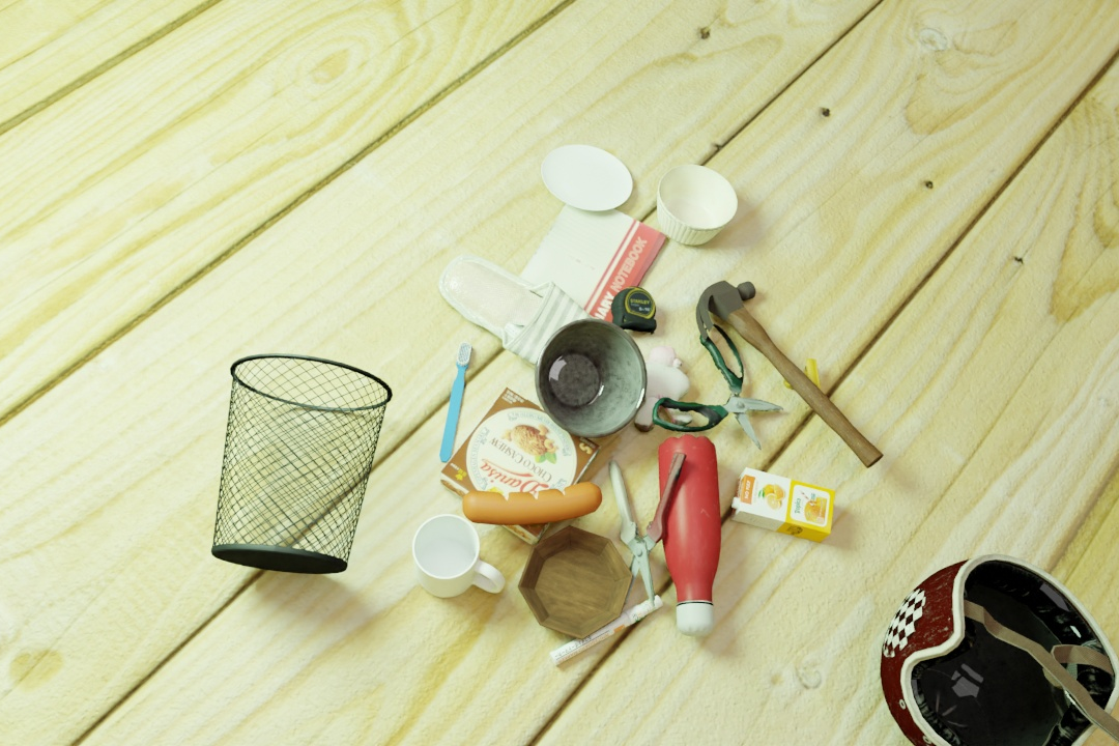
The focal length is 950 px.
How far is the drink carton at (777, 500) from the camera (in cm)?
119.2
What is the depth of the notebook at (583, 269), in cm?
132.7
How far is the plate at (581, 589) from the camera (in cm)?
112.2
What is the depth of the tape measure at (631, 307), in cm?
128.4
